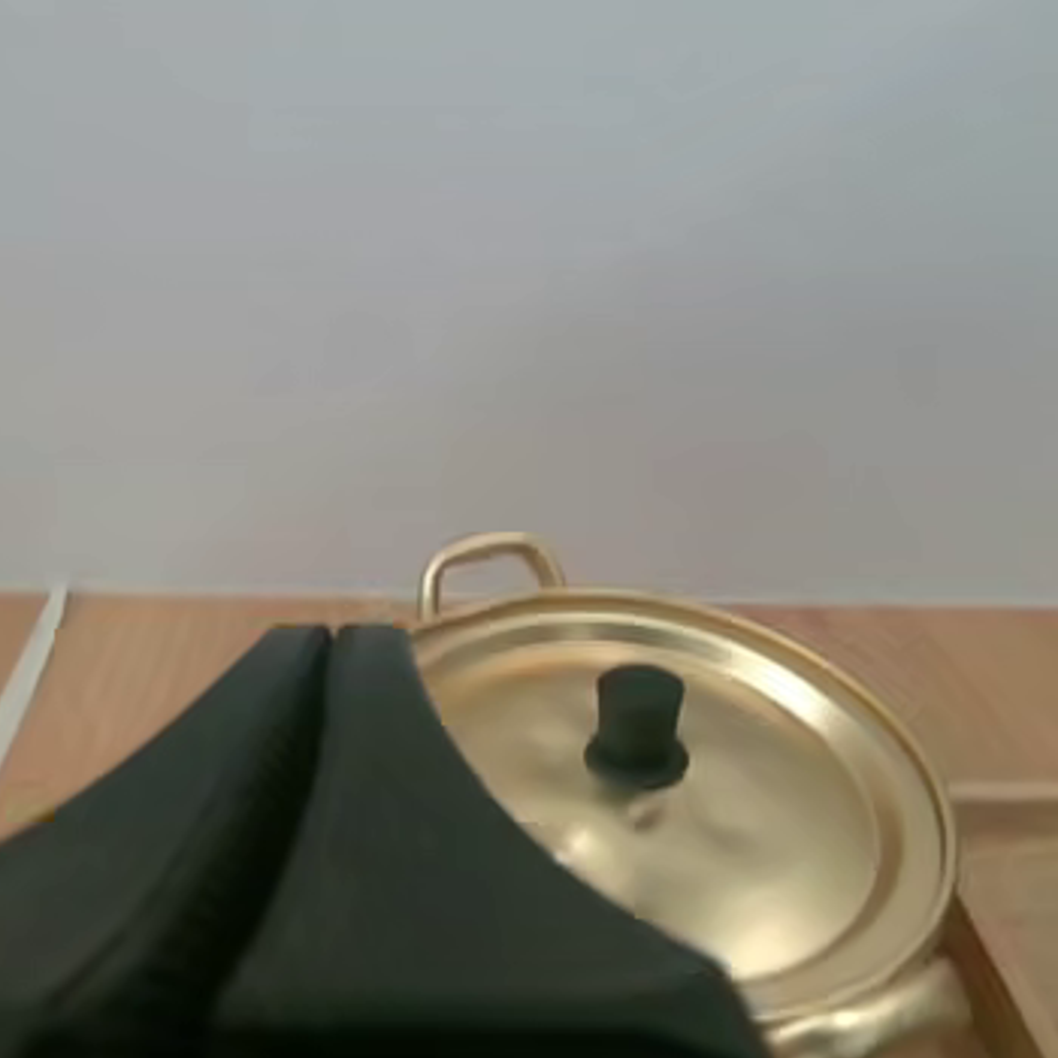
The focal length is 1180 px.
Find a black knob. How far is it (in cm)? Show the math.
Position in the image: (633, 751)
Opposite edges: (636, 666), (636, 787)
Size in pixels = 787 - 666 = 121 px
Physical size ≈ 3.1 cm
Distance from the camera = focal length * physical size / size in pixels = 1180 * 3.1 / 121 = 30.2 cm
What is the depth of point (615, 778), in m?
0.311
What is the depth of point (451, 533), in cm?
52.3
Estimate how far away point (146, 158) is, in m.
0.455
